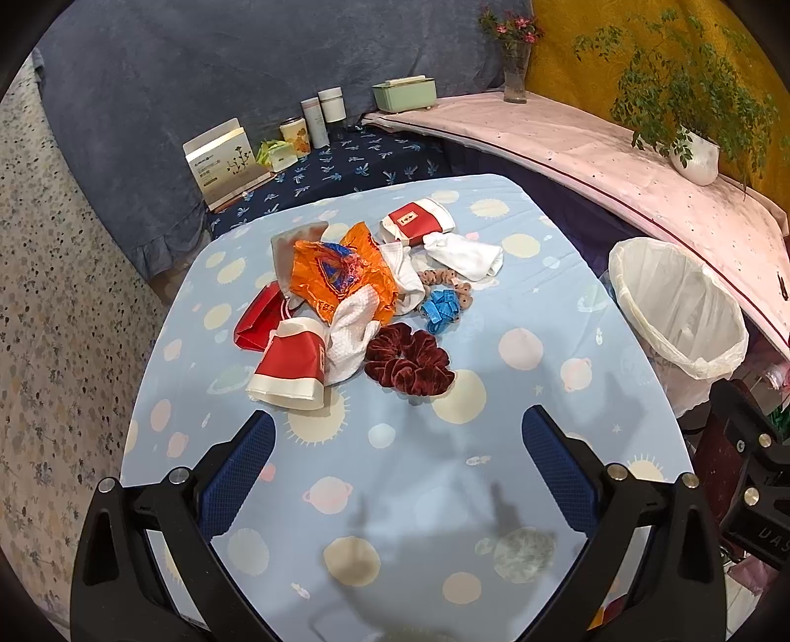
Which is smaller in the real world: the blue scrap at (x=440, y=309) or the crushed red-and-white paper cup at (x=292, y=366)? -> The blue scrap
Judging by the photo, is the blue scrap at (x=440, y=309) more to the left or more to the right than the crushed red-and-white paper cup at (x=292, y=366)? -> Right
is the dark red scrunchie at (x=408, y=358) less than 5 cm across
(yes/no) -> No
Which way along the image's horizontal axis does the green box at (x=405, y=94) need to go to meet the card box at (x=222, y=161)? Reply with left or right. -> Left
